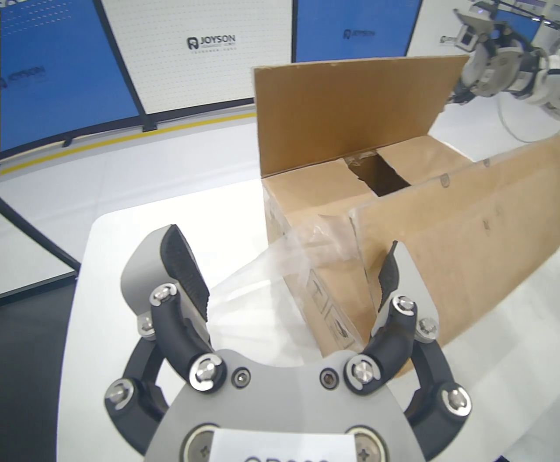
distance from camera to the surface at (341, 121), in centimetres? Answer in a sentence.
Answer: The distance between the lens and the surface at (341, 121) is 25.1 centimetres.
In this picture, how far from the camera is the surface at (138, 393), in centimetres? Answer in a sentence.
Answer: The surface at (138, 393) appears at a camera distance of 6.1 centimetres.
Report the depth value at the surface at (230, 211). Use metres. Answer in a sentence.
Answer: The surface at (230, 211) appears at a camera distance of 0.451 metres.
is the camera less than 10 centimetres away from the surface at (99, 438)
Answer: No
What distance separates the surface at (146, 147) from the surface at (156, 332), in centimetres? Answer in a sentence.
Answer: The distance separating the surface at (146, 147) and the surface at (156, 332) is roughly 221.8 centimetres.
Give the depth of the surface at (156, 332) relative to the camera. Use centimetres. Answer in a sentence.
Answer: The z-distance from the camera to the surface at (156, 332) is 6.9 centimetres.
